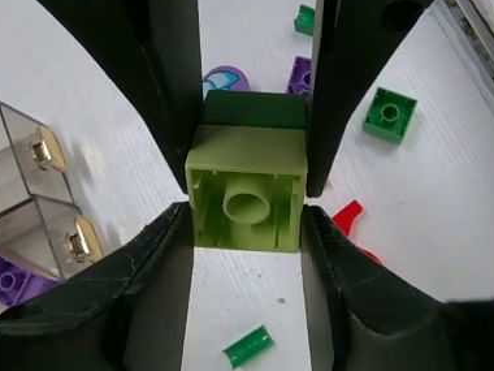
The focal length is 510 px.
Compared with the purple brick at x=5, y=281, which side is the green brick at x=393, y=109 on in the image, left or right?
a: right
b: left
a
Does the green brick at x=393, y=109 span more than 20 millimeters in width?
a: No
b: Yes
b
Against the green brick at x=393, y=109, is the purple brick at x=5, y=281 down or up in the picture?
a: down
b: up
a
